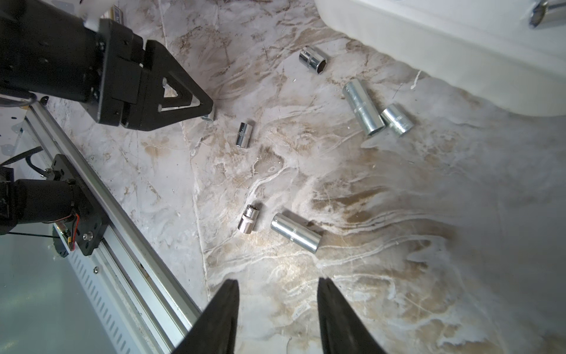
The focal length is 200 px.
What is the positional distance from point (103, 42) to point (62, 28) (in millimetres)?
21

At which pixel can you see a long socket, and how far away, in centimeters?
(295,232), 18.3 centimeters

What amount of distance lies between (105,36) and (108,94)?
0.119ft

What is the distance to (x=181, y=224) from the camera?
0.258 metres

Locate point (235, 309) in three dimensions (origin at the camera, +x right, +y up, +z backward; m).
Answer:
(-0.020, -0.057, -0.091)

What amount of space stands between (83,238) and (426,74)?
0.485 m

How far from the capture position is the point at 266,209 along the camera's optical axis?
0.213 meters

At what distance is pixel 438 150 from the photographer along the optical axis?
0.159 m

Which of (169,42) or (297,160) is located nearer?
(297,160)

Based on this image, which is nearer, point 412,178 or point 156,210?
point 412,178

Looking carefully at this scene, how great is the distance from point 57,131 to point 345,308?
605 mm

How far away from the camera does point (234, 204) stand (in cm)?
22.9

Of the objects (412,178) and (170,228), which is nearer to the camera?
(412,178)

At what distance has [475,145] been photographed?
15.0 centimetres

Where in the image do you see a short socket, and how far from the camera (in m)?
(248, 219), 0.204 m

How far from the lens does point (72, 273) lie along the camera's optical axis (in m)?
0.340

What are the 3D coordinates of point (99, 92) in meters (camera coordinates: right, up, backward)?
(-0.127, 0.055, -0.140)

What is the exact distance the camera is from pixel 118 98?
140 mm

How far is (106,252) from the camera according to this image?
310 mm
